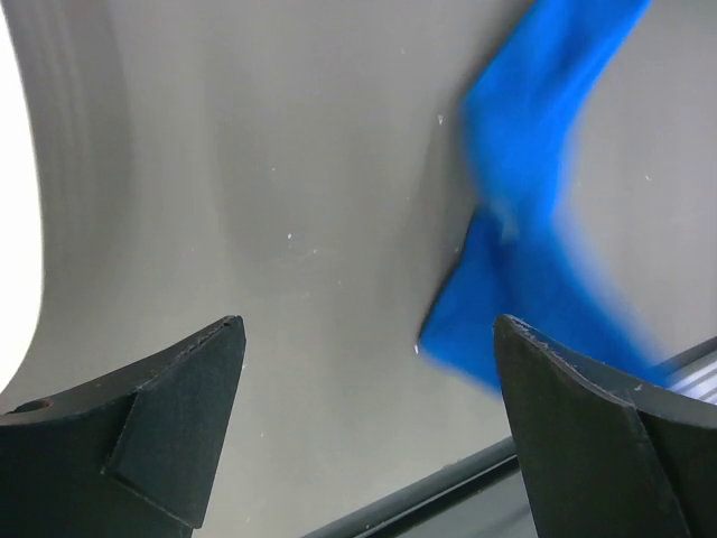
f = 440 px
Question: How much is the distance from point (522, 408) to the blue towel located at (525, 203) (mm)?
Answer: Best guess: 311 millimeters.

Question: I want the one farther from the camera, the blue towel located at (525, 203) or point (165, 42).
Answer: The blue towel located at (525, 203), it's more distant.

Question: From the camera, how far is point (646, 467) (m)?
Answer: It's 0.07 meters away.

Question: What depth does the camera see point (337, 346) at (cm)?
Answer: I'd say 33 centimeters.

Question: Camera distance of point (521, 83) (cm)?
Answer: Somewhere near 37 centimeters.

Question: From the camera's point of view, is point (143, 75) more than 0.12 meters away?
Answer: Yes

